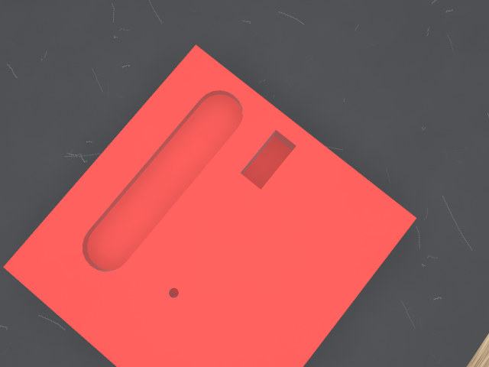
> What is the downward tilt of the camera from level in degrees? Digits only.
83
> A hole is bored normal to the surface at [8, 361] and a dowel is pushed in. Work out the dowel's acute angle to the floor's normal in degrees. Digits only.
0
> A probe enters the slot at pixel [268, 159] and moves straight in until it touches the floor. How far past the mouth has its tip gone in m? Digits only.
0.021
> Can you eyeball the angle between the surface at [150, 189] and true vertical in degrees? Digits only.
90
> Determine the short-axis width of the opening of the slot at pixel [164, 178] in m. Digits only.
0.036
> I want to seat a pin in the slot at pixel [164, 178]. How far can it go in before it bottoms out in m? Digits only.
0.009
